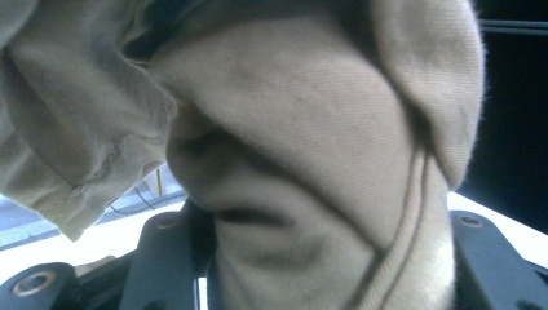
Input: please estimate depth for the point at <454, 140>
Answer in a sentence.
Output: The camera's distance to the point at <454, 140> comes out to 2.3 inches.
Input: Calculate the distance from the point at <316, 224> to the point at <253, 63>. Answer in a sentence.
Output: The real-world distance between the point at <316, 224> and the point at <253, 63> is approximately 1.4 inches.
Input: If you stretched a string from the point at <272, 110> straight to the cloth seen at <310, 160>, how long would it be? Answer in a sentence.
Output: The actual distance between the point at <272, 110> and the cloth seen at <310, 160> is close to 0.5 inches.
